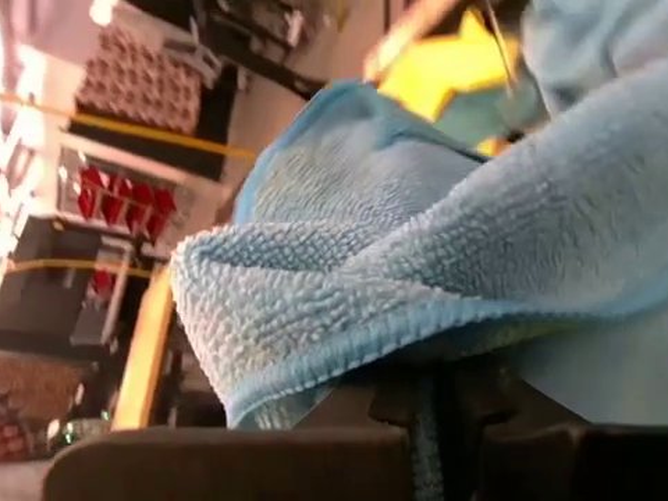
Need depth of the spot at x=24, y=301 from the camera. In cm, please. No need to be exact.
Around 304 cm.

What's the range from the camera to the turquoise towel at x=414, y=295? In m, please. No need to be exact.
Around 0.07 m.

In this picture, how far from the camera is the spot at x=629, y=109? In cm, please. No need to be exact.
Around 8 cm.

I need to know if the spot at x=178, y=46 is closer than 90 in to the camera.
No.

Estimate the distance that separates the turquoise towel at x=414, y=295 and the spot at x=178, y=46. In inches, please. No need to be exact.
Around 161 in.

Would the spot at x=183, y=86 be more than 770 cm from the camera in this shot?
No.

